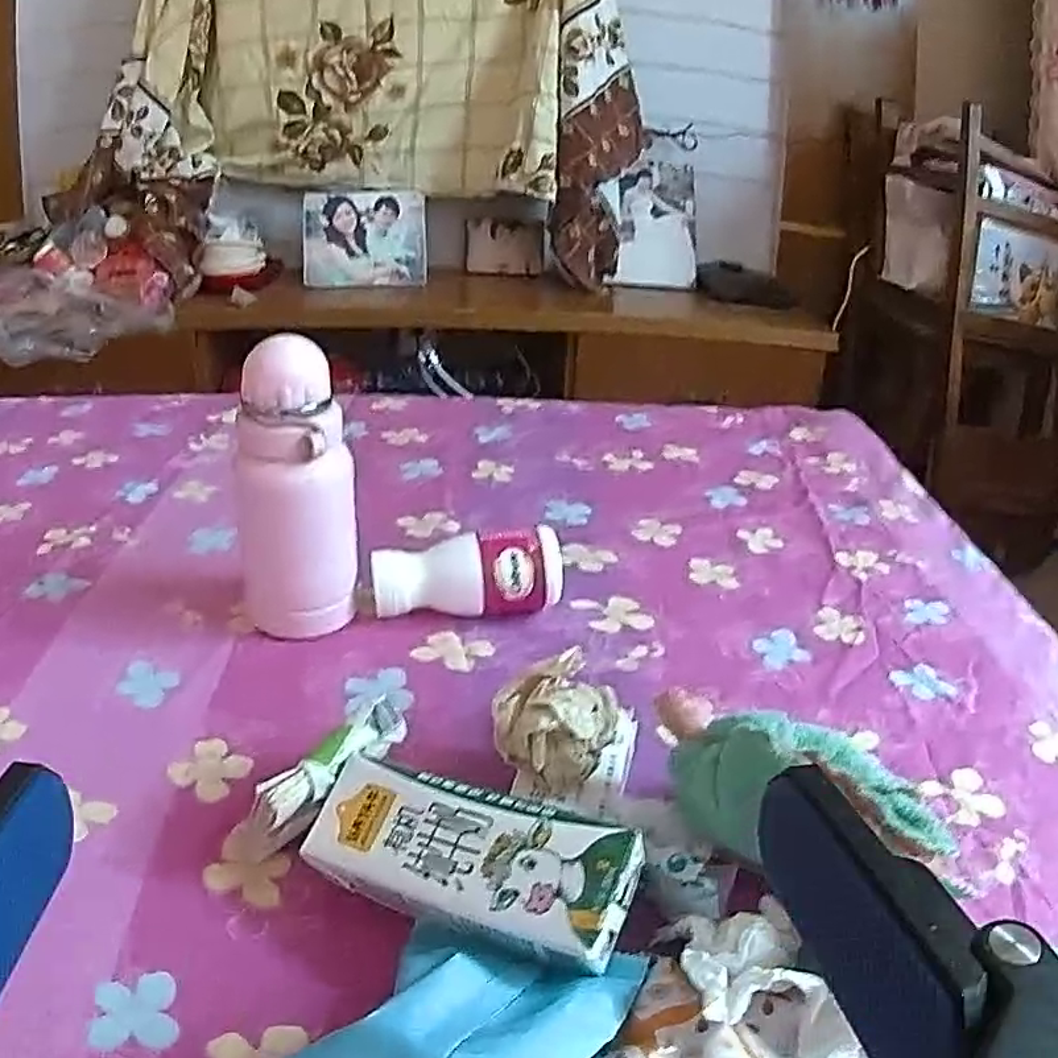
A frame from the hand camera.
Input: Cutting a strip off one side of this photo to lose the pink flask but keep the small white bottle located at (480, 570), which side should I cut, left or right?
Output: left
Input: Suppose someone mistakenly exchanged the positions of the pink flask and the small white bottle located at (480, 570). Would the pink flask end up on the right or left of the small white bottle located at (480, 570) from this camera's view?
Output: right
